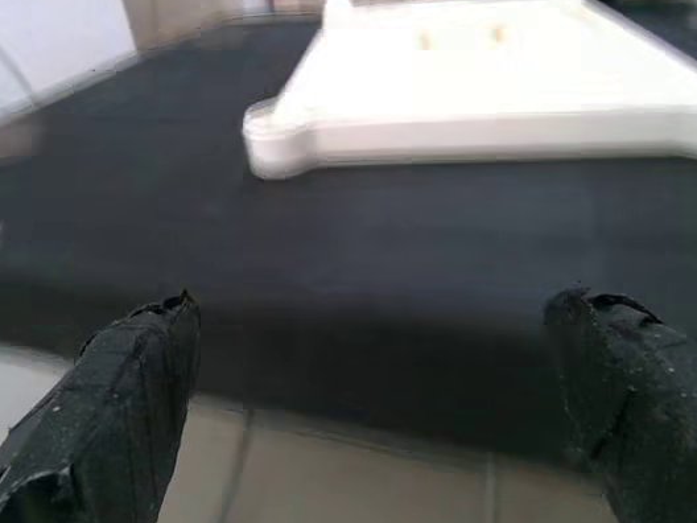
Query: is the spot at <524, 242> nearer to camera compared to the spot at <656, 336>
Options: Yes | No
Result: No
Query: is the spot at <556, 329> nearer to camera compared to the spot at <20, 275>
Options: No | Yes
Result: Yes
Query: From the spot at <556, 329>, how far is the spot at <656, 336>?
Result: 0.9 inches
Query: what is distance of the spot at <685, 144> to the camera
Options: 14.7 inches | 6.8 inches | 3.1 inches | 1.4 inches
Result: 14.7 inches
Query: Range to the spot at <680, 159>?
Options: 8.6 inches | 43.0 inches | 25.2 inches | 14.7 inches
Result: 14.7 inches
Query: distance the spot at <680, 159> and the spot at <20, 275>
Options: 18.0 inches | 8.2 inches
Result: 18.0 inches
